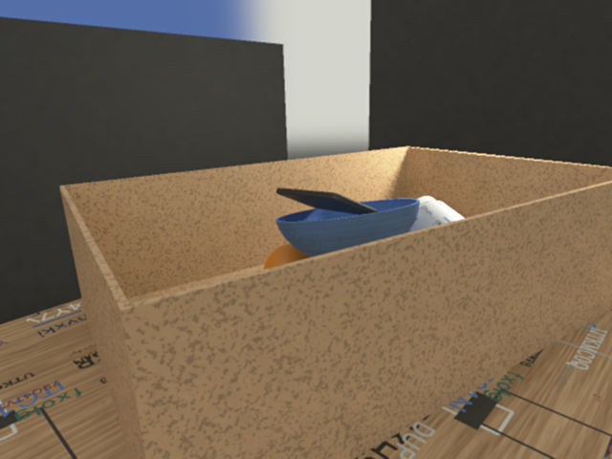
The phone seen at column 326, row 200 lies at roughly 0.482m from the camera.
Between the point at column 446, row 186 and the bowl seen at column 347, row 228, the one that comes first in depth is the bowl seen at column 347, row 228.
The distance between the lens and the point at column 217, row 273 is 0.667m.
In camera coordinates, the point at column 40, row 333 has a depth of 0.520m.
